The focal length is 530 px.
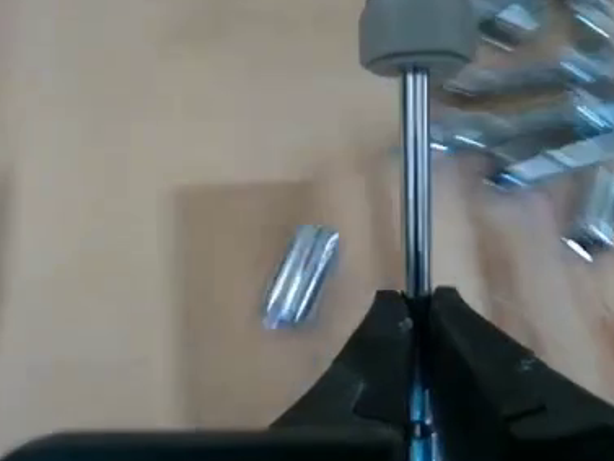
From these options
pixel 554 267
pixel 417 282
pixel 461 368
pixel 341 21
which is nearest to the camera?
pixel 461 368

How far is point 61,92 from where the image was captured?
17.0 cm

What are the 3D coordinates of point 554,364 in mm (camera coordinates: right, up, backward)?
(79, -43, -160)

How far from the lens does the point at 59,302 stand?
0.15 m

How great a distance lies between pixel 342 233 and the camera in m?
0.17

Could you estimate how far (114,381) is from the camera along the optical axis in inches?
5.58

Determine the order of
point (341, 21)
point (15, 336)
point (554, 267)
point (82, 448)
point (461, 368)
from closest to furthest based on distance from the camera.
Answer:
point (82, 448), point (461, 368), point (15, 336), point (554, 267), point (341, 21)

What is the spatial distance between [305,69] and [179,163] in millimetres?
56

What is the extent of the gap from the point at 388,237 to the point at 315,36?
8.0 cm

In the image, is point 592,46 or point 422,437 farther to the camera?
point 592,46

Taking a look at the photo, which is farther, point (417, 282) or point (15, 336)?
point (15, 336)

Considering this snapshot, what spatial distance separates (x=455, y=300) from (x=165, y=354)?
83mm

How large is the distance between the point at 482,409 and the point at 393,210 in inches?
4.28

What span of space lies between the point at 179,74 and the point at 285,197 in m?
0.06

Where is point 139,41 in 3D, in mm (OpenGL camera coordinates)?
(-55, 62, -181)

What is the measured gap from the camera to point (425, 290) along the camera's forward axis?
3.85 inches

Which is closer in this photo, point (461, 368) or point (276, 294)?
point (461, 368)

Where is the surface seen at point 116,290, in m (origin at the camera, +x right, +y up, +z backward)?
(-0.051, -0.016, -0.150)

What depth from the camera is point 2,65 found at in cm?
17.0

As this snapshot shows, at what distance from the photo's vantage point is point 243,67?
7.21 inches

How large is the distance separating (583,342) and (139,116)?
6.31 inches

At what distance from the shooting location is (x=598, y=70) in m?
0.19

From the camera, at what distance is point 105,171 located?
0.16 meters
